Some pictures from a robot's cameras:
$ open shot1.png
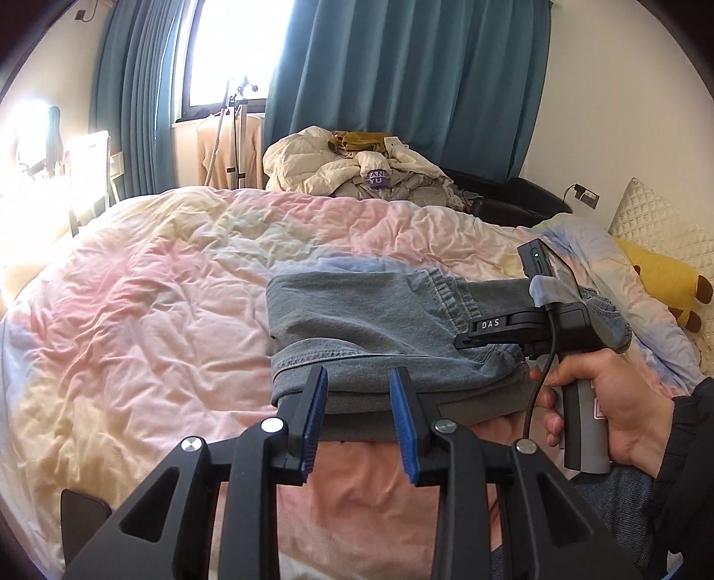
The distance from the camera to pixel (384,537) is seventeen centimetres.
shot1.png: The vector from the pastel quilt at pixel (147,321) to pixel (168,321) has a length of three centimetres.
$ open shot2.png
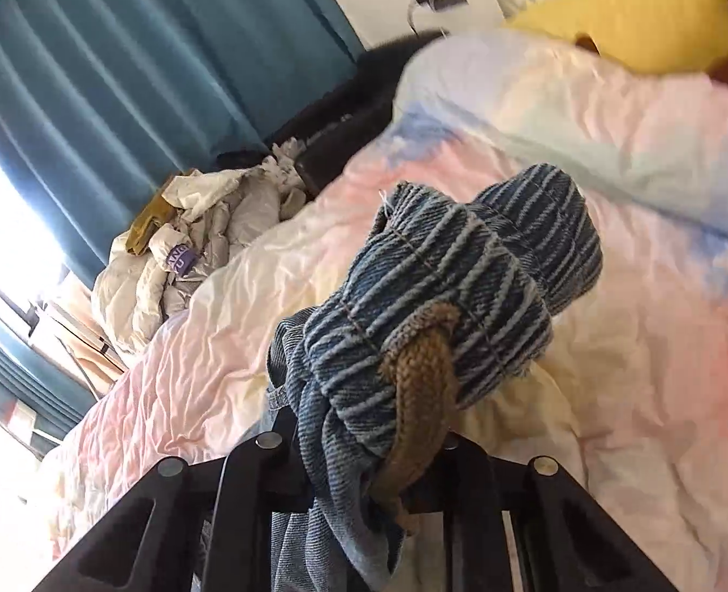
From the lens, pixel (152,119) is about one hundred three centimetres away.
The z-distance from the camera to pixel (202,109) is one hundred thirteen centimetres.
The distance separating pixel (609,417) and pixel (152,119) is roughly one hundred fifty-nine centimetres.
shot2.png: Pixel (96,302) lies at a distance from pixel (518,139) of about one hundred thirty-seven centimetres.
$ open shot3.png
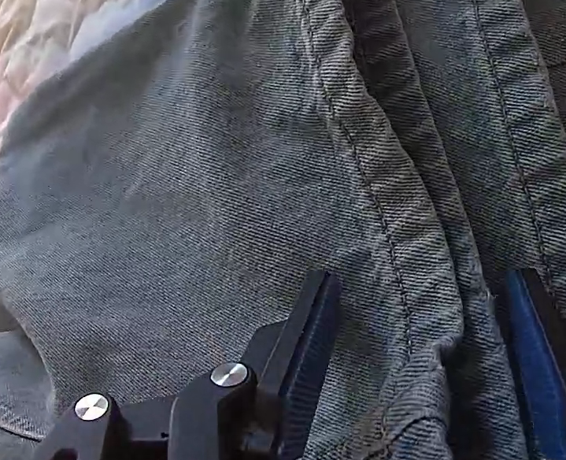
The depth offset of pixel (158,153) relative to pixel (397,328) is six centimetres.
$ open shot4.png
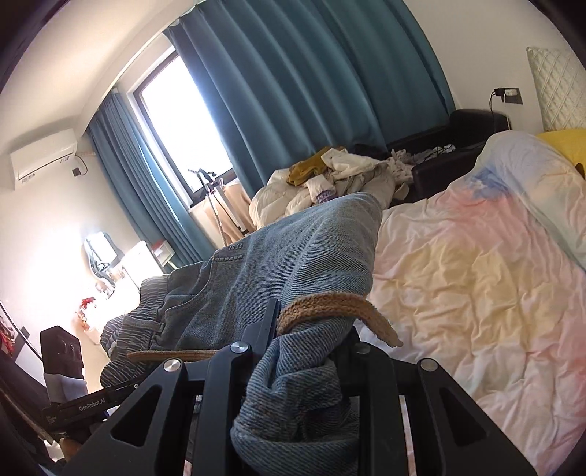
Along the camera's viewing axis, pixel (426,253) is forty-seven centimetres out.
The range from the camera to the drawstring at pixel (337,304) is nine centimetres.
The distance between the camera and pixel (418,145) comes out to one hundred twenty-eight centimetres.
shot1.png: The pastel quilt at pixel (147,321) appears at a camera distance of twenty-eight centimetres.
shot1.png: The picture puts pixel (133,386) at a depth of twenty-one centimetres.
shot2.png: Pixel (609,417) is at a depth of seventeen centimetres.
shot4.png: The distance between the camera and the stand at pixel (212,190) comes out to one hundred fifty centimetres.
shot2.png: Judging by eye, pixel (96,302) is ninety-five centimetres from the camera.
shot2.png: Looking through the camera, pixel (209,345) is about forty-four centimetres away.
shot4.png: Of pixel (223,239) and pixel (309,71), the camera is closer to pixel (309,71).
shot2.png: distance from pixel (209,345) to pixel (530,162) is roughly fifty-one centimetres
